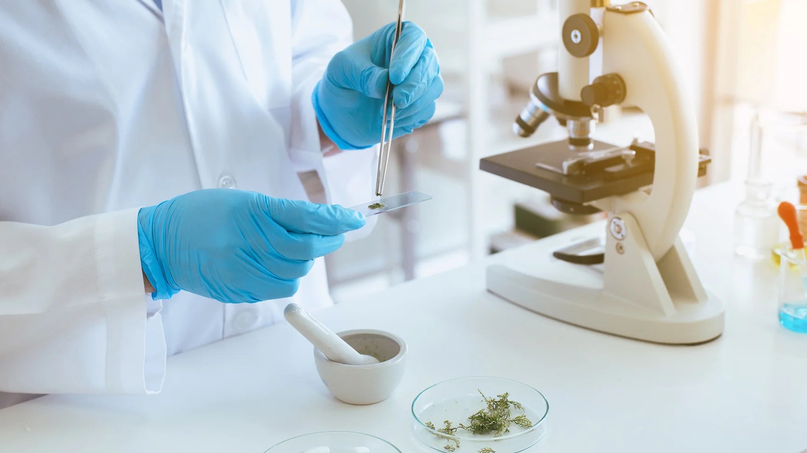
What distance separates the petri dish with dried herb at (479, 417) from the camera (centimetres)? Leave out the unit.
82.0
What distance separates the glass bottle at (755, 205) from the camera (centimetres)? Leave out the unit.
103.3
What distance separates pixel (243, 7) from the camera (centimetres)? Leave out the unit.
97.7
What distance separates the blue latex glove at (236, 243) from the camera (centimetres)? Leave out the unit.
82.5
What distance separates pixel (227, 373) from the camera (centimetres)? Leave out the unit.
90.6
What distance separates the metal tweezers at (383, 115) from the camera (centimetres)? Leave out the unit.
90.9
